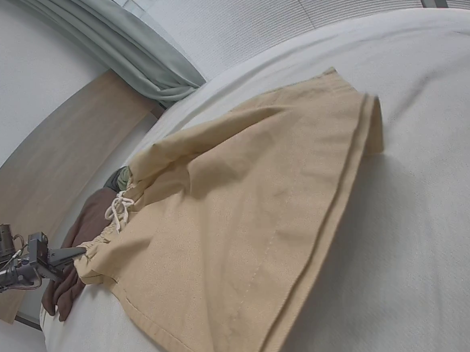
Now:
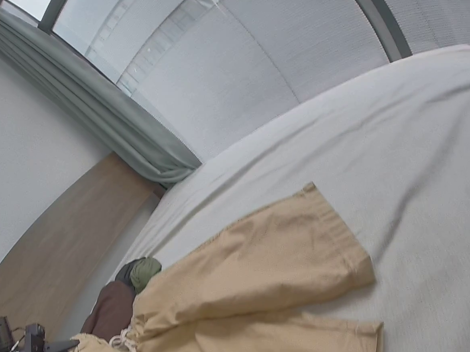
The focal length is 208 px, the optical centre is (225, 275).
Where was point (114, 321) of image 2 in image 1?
[96, 225]
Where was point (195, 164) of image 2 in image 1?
[198, 83]
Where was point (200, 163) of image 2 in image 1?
[204, 81]
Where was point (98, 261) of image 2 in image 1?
[89, 180]
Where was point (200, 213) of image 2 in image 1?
[199, 116]
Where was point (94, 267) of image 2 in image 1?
[85, 186]
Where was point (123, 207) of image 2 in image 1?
[118, 125]
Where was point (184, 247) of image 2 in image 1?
hidden
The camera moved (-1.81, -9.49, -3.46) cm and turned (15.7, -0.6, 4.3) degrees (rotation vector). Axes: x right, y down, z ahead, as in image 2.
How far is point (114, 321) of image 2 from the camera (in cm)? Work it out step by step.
Same point in image 1: (96, 225)
Lens distortion: too large to triangulate
Estimated depth ~ 50.4 cm
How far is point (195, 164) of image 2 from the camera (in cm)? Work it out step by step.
Same point in image 1: (198, 83)
Lens distortion: too large to triangulate
Estimated depth ~ 127.2 cm
